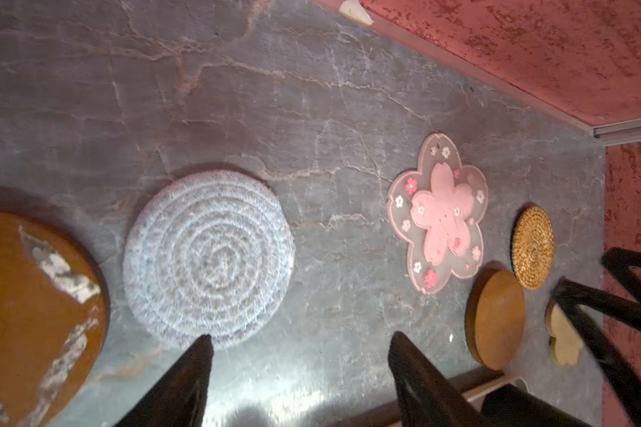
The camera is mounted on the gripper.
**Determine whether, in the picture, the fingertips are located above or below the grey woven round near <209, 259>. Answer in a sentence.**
In the picture, the fingertips are below the grey woven round near <209, 259>.

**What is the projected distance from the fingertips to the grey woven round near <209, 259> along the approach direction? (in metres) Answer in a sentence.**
Along the gripper's pointing direction, the grey woven round near <209, 259> lies ahead of the fingertips by 0.064 m.

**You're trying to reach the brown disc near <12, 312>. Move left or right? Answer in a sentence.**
The brown disc near <12, 312> is positioned to the gripper's left.

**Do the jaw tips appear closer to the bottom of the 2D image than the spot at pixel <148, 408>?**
No.

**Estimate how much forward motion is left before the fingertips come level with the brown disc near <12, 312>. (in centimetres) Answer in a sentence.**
The approach-axis offset between the TCP and the brown disc near <12, 312> is 1.8 cm.

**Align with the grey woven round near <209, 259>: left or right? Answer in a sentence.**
The lateral correction needed for the grey woven round near <209, 259> is to the left.

